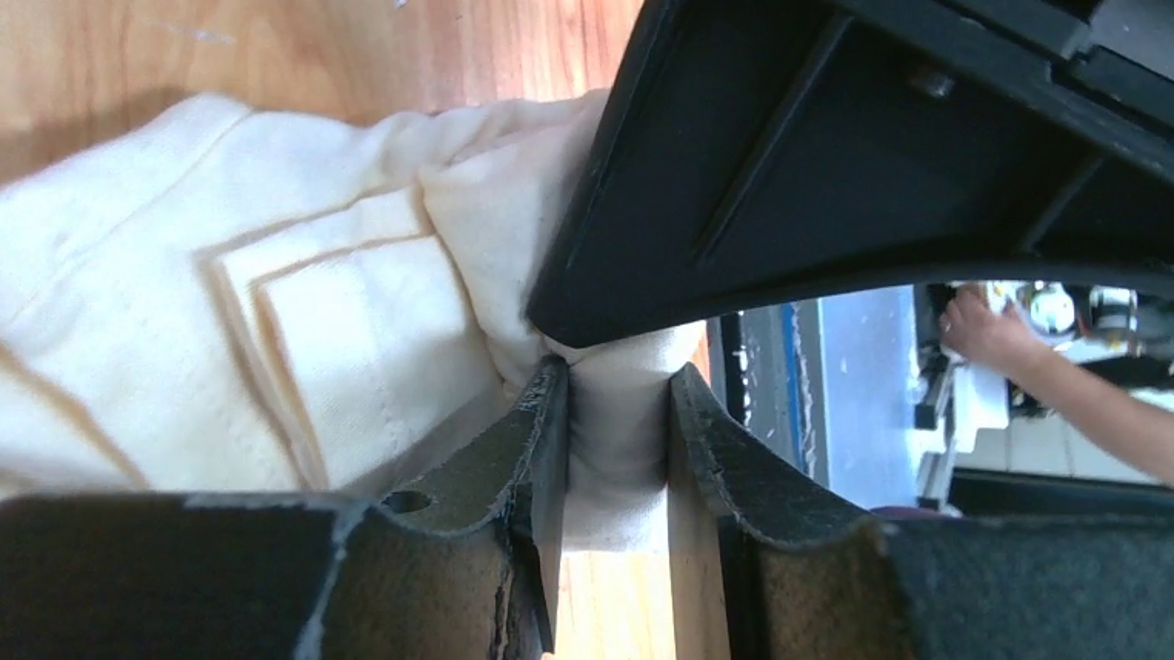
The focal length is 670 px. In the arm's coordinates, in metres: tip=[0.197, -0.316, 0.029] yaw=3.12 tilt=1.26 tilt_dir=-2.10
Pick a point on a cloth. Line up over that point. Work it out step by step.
Cloth: pixel (246, 328)
Where the gripper would land: (530, 372)
Error right in the image ≈ -0.072 m
Error up in the image ≈ 0.007 m
Image right, in the arm's axes = (cos(yaw), sin(yaw)) = (cos(3.12), sin(3.12)) = (-1.000, 0.022)
Image up, in the arm's axes = (-sin(yaw), cos(yaw)) = (-0.022, -1.000)
Move = error right × image right + error up × image up = -0.072 × (-1.000, 0.022) + 0.007 × (-0.022, -1.000) = (0.072, -0.009) m
New position = tip + move = (0.197, -0.316) + (0.072, -0.009) = (0.269, -0.325) m
Length of the move = √(0.072² + (-0.009)²) = 0.073 m
Lined up before the move (within 0.02 m)? 0.073 ≥ 0.02, so no
